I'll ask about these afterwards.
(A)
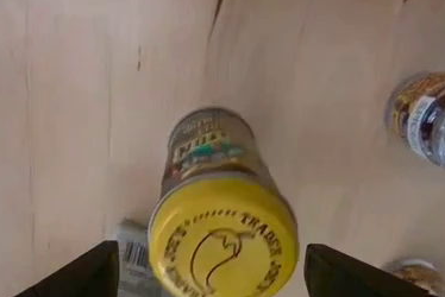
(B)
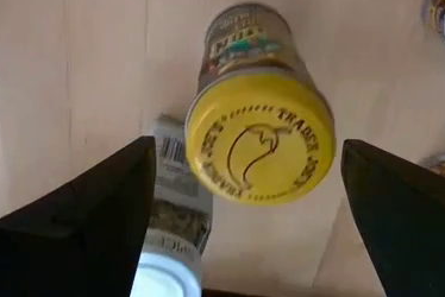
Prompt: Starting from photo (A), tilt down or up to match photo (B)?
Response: Down

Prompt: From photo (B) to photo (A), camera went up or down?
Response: Up

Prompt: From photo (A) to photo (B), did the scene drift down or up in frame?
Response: Up

